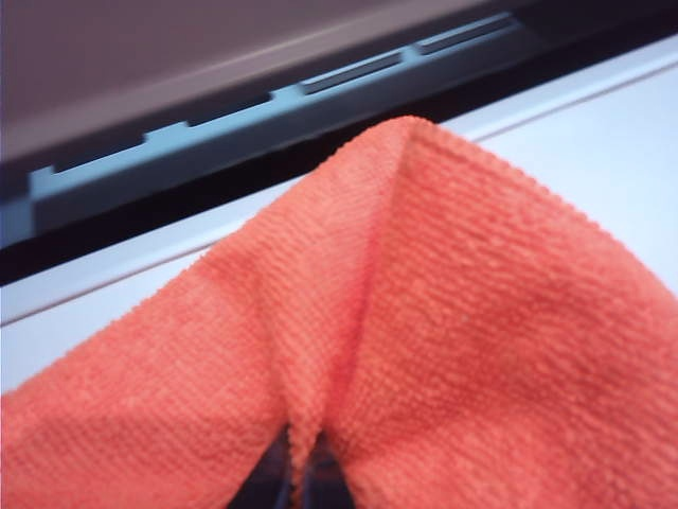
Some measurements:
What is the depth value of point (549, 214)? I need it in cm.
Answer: Its depth is about 9.3 centimetres.
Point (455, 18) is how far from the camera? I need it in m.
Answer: Around 0.199 metres.
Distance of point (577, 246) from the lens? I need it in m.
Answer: It's 0.090 metres away.
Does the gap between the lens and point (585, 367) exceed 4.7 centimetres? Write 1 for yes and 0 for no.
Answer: 1
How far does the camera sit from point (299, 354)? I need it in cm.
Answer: Looks like 10.1 centimetres.
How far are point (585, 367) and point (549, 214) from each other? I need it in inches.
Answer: I get 1.1 inches.
